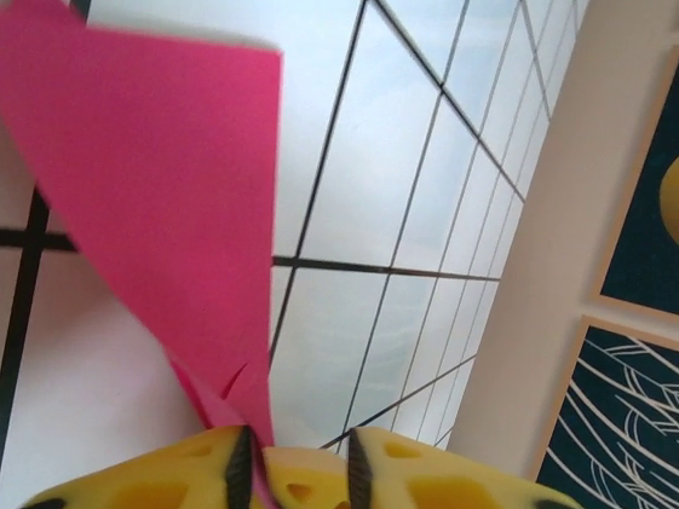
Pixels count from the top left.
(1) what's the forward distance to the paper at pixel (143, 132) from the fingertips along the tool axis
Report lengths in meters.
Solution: Approximately 0.038 m.
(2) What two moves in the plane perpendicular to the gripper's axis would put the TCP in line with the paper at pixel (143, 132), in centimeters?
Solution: Left: 3.4 cm and up: 5.4 cm.
